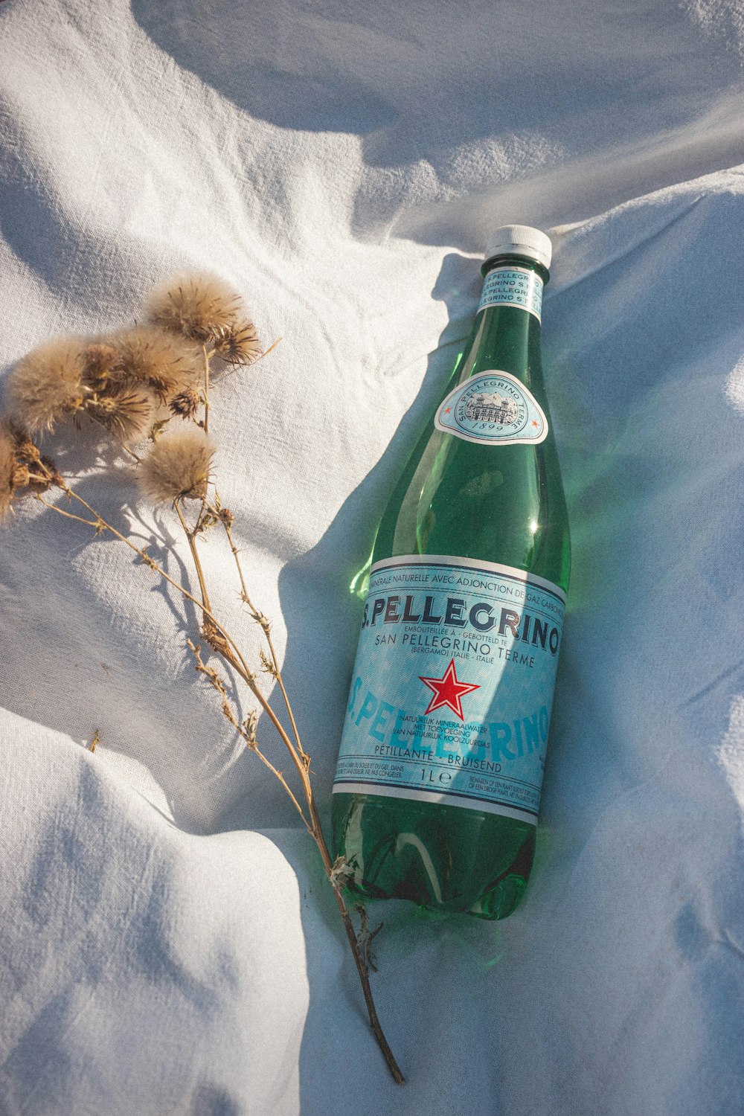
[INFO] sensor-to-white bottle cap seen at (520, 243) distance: 57.9 centimetres
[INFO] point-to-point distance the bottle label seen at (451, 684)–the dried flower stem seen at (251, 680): 8.6 centimetres
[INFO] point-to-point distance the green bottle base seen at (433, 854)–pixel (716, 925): 11.8 centimetres
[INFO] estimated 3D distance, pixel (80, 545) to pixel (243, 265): 15.9 centimetres
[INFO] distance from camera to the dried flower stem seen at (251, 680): 50.5 centimetres
